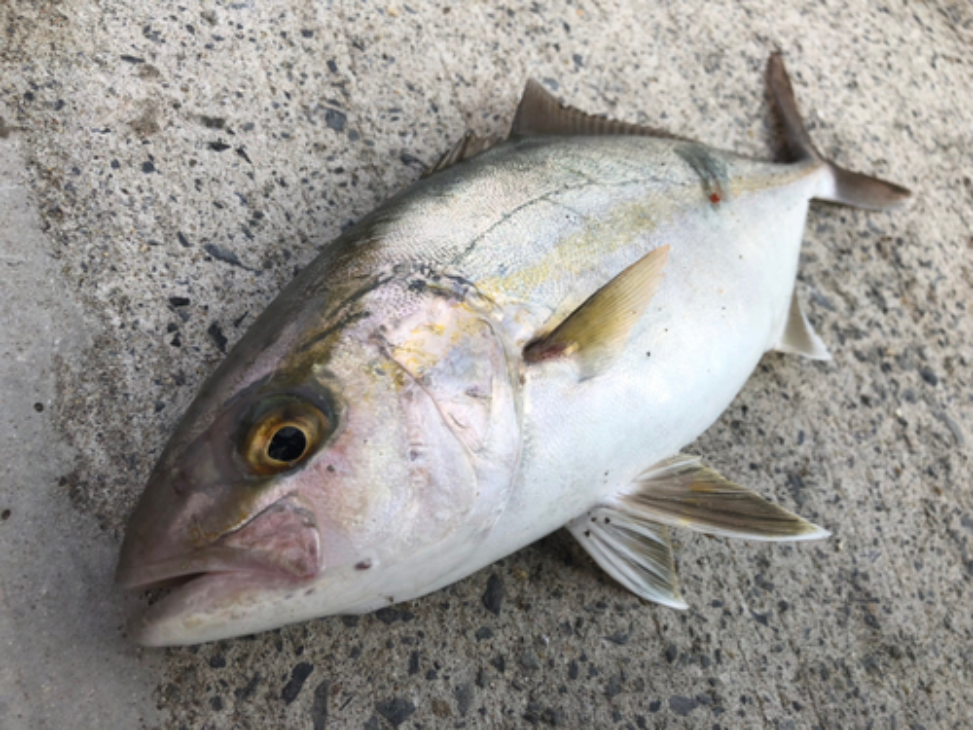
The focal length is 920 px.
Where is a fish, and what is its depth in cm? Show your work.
Location: (491, 380)
Opposite edges: (123, 584), (864, 176)
Span in the image = √((864 − 123)² + (584 − 176)²) = 846 px
True span ≈ 28.0 cm
Depth = focal length × true span / span in the image = 920 × 28.0 / 846 = 30.4 cm
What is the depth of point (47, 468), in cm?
32.1
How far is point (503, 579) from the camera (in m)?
0.359
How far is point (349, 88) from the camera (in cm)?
42.9
